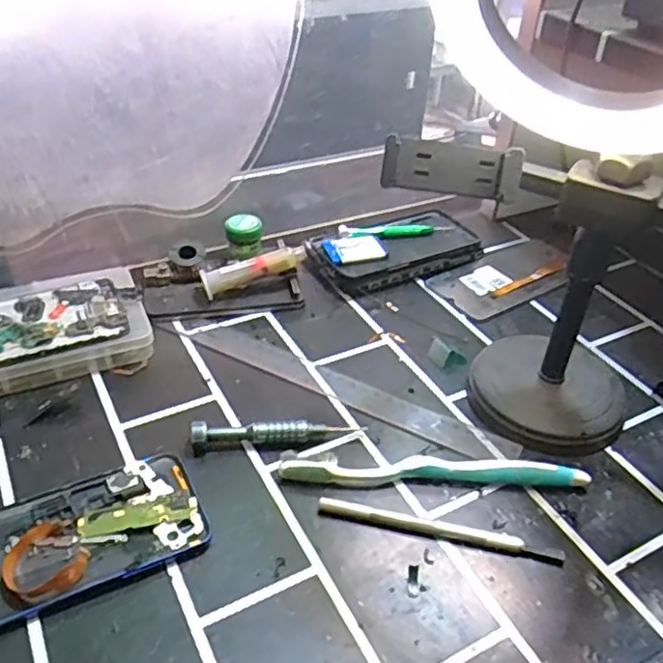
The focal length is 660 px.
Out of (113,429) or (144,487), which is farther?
(113,429)

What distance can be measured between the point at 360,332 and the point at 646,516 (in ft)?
0.78

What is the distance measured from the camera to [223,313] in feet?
1.74

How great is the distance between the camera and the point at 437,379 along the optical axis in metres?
0.48

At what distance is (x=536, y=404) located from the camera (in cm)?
43.7

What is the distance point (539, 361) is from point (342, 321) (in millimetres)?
159

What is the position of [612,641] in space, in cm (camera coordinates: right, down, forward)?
(14.1, 15.5, 33.2)

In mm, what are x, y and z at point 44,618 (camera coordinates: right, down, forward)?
(-143, 143, 330)

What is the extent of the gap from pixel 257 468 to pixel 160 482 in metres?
0.06

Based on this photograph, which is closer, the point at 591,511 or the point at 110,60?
the point at 591,511

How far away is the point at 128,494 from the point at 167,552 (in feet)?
0.16

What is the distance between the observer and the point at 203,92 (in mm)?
506

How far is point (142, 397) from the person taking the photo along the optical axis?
456 mm

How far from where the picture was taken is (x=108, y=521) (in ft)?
1.21

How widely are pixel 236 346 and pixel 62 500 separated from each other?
0.558 ft

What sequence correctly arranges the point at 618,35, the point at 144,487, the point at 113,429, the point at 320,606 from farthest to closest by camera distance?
the point at 618,35 → the point at 113,429 → the point at 144,487 → the point at 320,606

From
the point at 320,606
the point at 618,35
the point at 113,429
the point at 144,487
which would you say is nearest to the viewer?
the point at 320,606

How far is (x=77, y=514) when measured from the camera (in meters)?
0.37

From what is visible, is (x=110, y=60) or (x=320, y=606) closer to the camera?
(x=320, y=606)

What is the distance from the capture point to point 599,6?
19.55 inches

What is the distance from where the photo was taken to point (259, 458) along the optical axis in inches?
16.41

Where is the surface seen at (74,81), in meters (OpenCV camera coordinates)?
(-0.179, -0.174, 0.461)

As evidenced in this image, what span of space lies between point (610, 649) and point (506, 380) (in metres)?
0.18
